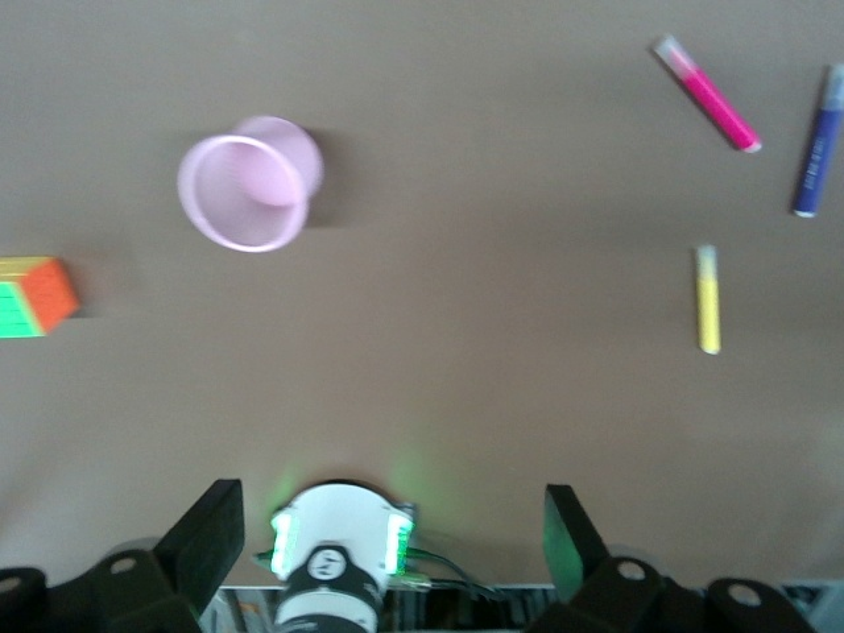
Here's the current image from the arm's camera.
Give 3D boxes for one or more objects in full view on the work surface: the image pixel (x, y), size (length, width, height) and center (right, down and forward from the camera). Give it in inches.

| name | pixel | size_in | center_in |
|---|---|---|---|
| pink plastic cup | [248, 189] | [3.7, 3.6, 3.8] | [-5.3, -4.5, 16.9] |

